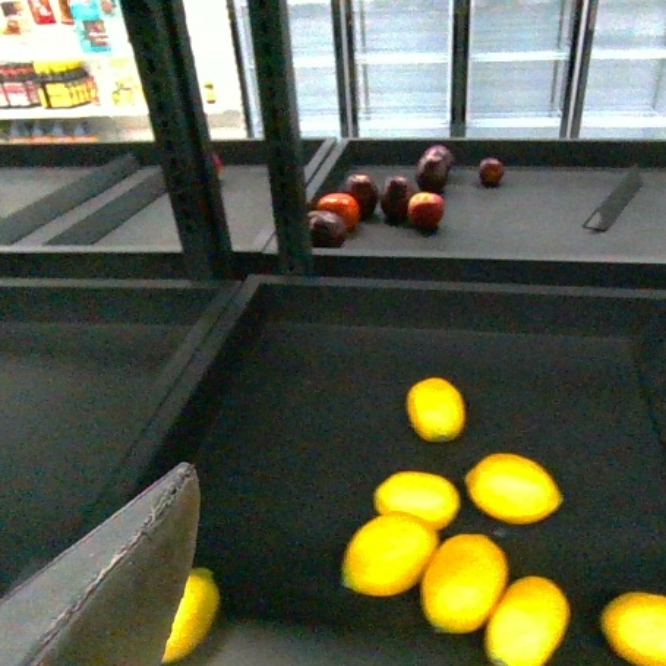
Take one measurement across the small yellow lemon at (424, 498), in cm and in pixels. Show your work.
Actual size ≈ 8.1 cm
Edges: (381, 486), (458, 508)
Size in pixels = √((458 − 381)² + (508 − 486)²) = 80 px
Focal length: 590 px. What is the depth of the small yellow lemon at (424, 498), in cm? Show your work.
Distance = focal length × actual size / size in pixels = 590 × 8.1 / 80 = 59.7 cm
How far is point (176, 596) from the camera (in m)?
0.091
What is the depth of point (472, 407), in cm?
77.5
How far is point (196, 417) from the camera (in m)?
0.702
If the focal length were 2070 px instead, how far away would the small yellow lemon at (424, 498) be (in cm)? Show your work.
Distance = focal length × actual size / size in pixels = 2070 × 8.1 / 80 = 209.6 cm
